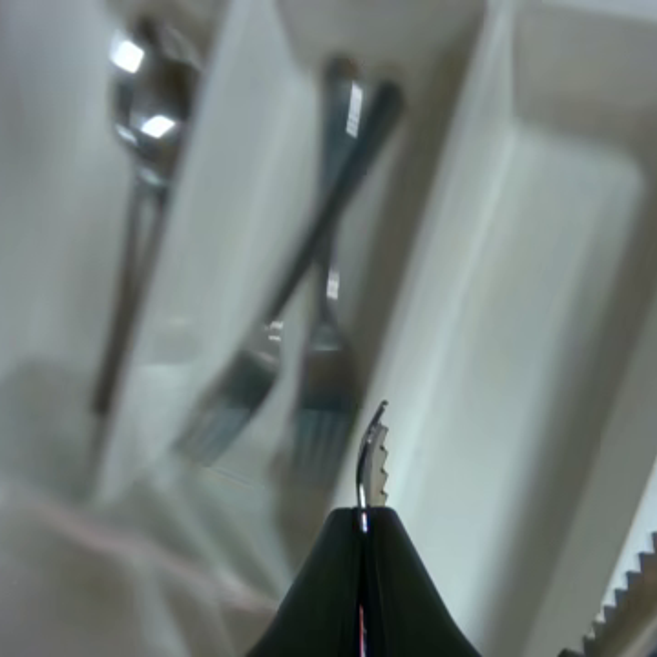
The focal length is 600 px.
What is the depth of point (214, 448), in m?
0.286
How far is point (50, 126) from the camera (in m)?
0.287
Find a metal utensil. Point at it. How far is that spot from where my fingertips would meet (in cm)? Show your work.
Where the fingertips would meet: at (362, 539), depth ~ 9.5 cm
Metal utensil: at (234, 395), depth ~ 28.6 cm
Forward = object depth - fingertip depth = 28.6 - 9.5 = 19.1 cm
Right of the fingertips ~ -6.4 cm
Down from the fingertips ~ -0.2 cm
Straight-line distance = sqrt(forward**2 + right**2 + down**2) = sqrt(19.1**2 + (-6.4)**2 + (-0.2)**2) = 20.1 cm
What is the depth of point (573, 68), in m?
0.228
